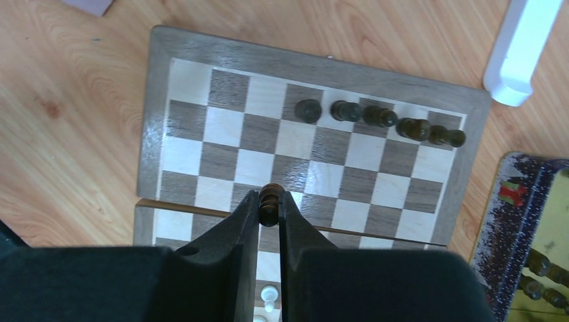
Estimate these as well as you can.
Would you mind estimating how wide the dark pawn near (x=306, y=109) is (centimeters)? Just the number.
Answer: 2.2
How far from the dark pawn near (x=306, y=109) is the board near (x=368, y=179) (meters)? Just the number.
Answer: 0.085
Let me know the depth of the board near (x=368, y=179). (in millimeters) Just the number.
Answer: 254
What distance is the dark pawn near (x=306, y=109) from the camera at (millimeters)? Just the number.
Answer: 228
